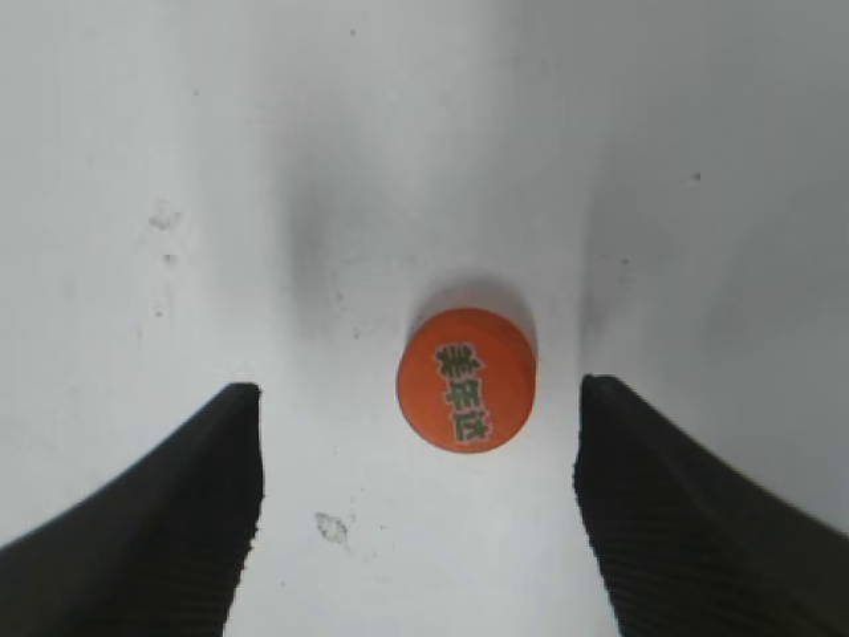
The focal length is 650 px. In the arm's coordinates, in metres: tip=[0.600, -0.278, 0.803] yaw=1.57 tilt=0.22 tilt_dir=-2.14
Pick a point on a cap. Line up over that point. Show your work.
Cap: pixel (466, 380)
Where the gripper would land: (427, 412)
Gap right in the image ~ 0.008 m
Gap up in the image ~ 0.007 m
Image right, in the arm's axes = (cos(yaw), sin(yaw)) = (cos(1.57), sin(1.57)) = (0.001, 1.000)
Image up, in the arm's axes = (-sin(yaw), cos(yaw)) = (-1.000, 0.001)
Move = gap right * image right + gap up * image up = 0.008 * (0.001, 1.000) + 0.007 * (-1.000, 0.001) = (-0.007, 0.008) m
Goal = tip + move = (0.600, -0.278) + (-0.007, 0.008) = (0.593, -0.270) m
Distance to move = sqrt((-0.007)**2 + 0.008**2) = 0.011 m
Lined up before the move (within 0.02 m)? 0.011 < 0.02, so yes
